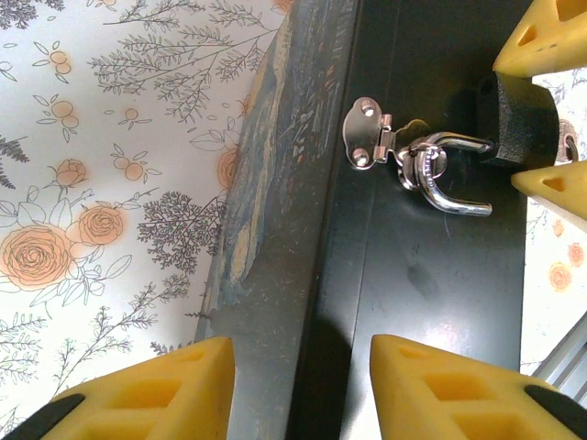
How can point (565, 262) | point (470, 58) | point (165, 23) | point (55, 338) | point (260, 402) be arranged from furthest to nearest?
1. point (565, 262)
2. point (165, 23)
3. point (55, 338)
4. point (470, 58)
5. point (260, 402)

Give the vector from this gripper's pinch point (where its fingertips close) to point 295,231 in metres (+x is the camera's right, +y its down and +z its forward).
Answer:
(-0.002, -0.031, 0.021)

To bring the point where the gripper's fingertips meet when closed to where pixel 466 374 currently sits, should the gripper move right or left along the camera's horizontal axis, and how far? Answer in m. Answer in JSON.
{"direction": "right", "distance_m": 0.032}

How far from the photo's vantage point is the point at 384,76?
112 mm

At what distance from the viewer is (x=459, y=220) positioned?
0.119 meters

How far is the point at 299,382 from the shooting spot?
0.297 ft

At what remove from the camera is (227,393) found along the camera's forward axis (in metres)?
0.086

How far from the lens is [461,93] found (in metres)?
0.126

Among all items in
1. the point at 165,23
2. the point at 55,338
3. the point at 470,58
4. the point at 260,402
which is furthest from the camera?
the point at 165,23

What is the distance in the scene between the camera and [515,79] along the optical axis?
125 millimetres

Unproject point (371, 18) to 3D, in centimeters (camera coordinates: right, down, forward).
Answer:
(2.4, -6.4, 11.2)

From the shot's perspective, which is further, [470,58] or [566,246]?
[566,246]

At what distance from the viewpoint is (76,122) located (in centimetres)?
24.2

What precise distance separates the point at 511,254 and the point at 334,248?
0.238 ft

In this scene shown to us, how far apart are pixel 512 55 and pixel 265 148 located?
111 millimetres

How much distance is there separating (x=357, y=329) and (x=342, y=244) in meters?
0.024

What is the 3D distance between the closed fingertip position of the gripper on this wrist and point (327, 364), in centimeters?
0.7

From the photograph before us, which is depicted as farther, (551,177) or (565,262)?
(565,262)

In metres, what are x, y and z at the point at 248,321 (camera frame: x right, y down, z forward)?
(-0.019, 0.040, 0.141)

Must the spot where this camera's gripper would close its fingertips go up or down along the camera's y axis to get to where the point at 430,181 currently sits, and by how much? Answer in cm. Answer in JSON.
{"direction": "up", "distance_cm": 4.6}

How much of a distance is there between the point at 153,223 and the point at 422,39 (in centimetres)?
20.4

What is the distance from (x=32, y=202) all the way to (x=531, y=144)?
0.893 ft

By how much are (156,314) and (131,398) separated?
188 mm

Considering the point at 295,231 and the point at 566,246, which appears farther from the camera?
the point at 566,246

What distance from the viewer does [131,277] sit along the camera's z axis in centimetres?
24.1

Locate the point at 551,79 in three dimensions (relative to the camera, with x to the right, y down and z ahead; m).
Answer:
(0.309, -0.171, 0.429)

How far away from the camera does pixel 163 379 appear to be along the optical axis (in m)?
0.071
